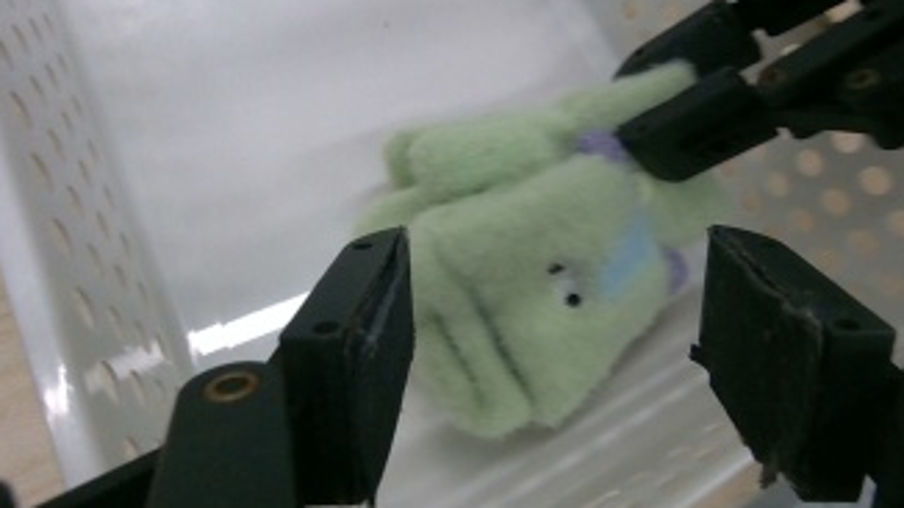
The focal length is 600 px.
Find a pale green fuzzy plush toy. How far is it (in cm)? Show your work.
Location: (547, 231)
Edges: (517, 112), (587, 392)
Span in pixels = √((587 - 517)² + (392 - 112)²) = 289 px
Real span ≈ 8.3 cm
Distance = focal length × real span / span in pixels = 600 × 8.3 / 289 = 17.2 cm
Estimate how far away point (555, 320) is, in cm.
16.2
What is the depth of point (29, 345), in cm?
9.9
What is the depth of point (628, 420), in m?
0.205
